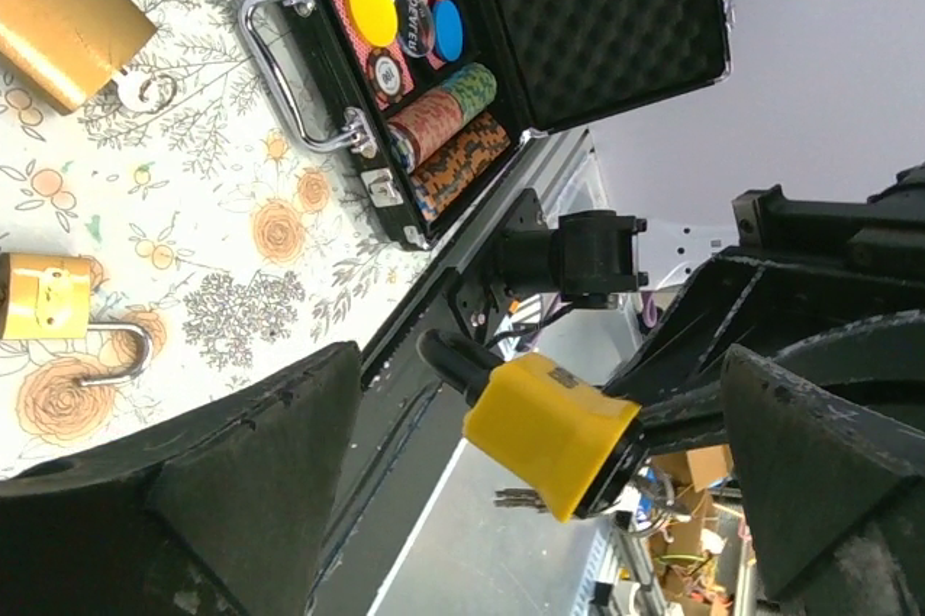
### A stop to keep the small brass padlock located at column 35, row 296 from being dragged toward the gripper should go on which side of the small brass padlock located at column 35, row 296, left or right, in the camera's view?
Right

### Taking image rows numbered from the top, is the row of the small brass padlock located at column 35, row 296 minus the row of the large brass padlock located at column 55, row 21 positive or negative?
Positive

